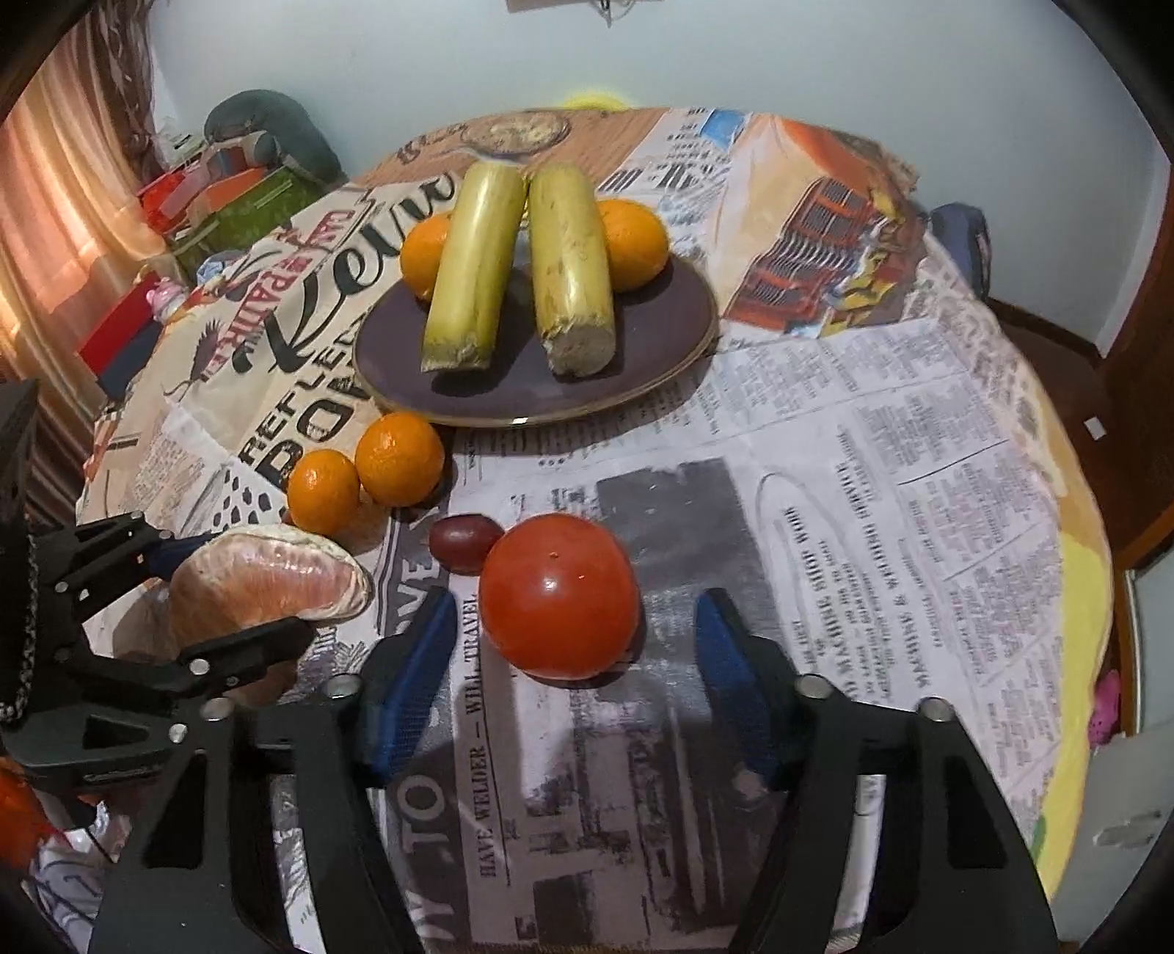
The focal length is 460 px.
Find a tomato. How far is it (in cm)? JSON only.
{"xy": [560, 597], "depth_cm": 11.4}
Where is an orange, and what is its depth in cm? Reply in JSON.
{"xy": [401, 452], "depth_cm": 15.9}
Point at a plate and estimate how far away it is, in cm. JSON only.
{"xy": [666, 323], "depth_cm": 21.5}
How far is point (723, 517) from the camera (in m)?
0.161
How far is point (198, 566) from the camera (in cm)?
13.9
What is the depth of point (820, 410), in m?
0.178
